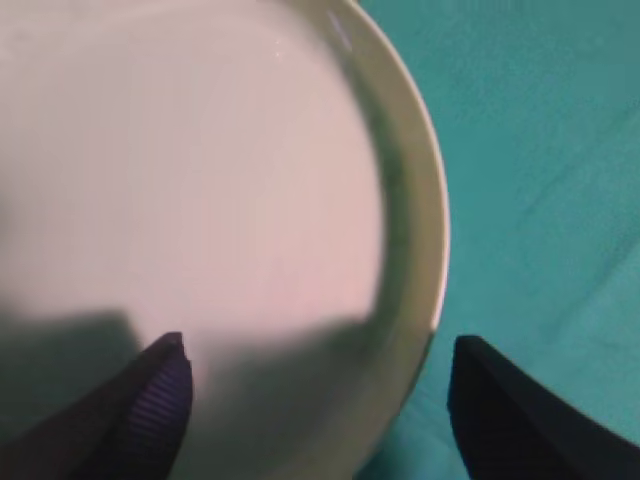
I'd like the distance from the camera to point (601, 459).
(A) 39 mm
(B) 64 mm
Answer:
B
how far point (538, 430) from point (500, 425)
Answer:
5 mm
Depth reading at point (504, 412)?
(A) 77 mm
(B) 161 mm
Answer:
A
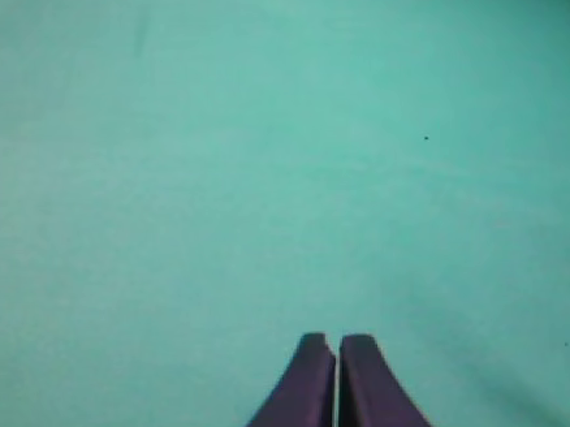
I'd like the distance from the camera to point (357, 96).
(A) 241 mm
(B) 439 mm
Answer:
B
how far point (281, 348) from point (565, 417)
(A) 263 mm
(B) 127 mm
Answer:
B
Depth reading at point (241, 197)?
(A) 114 mm
(B) 365 mm
(C) 204 mm
Answer:
B
